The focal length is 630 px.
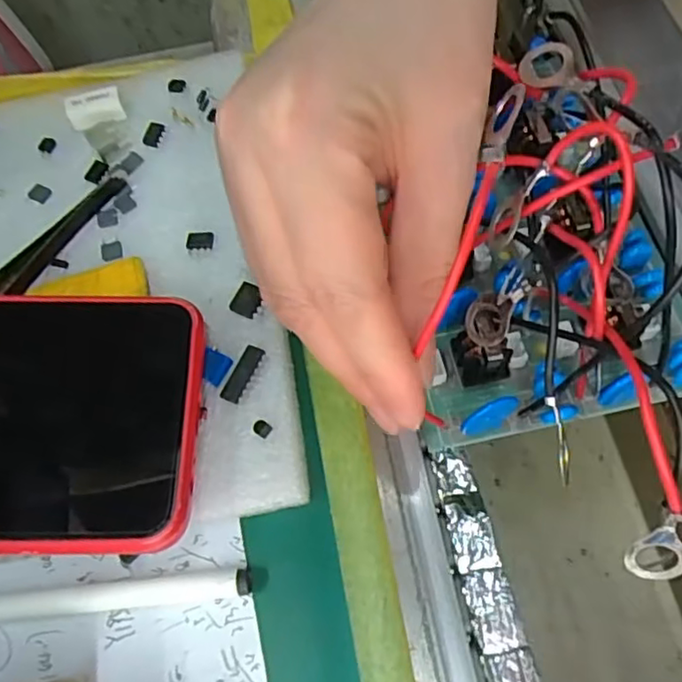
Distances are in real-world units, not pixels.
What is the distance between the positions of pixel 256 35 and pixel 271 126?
0.179m

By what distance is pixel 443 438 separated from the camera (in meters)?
0.209

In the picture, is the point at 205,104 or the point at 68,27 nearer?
the point at 205,104

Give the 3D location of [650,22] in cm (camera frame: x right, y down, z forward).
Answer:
(12.7, -13.1, 25.9)

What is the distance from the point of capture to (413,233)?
0.511 feet

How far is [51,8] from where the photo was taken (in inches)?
19.55

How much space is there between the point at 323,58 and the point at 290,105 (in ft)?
0.041

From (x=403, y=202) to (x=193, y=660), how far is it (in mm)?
138

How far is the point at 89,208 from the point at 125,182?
0.017 metres

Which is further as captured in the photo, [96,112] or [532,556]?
[532,556]

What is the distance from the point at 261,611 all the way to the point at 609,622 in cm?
17.5

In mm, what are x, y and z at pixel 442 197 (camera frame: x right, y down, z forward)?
(25, -35, 155)

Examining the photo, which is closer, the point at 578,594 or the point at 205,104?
the point at 205,104

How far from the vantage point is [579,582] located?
283mm

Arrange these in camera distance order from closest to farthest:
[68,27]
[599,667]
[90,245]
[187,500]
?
1. [187,500]
2. [90,245]
3. [599,667]
4. [68,27]

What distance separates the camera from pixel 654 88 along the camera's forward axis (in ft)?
0.819

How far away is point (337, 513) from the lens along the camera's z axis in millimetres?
186

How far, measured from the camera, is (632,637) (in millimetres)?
272

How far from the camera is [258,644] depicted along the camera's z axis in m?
0.178

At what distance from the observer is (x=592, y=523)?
29.2 cm

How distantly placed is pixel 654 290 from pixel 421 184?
0.364 feet

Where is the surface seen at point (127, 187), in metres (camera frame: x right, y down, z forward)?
(-0.080, -0.058, 0.238)

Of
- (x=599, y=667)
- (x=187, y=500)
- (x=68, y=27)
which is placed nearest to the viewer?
(x=187, y=500)
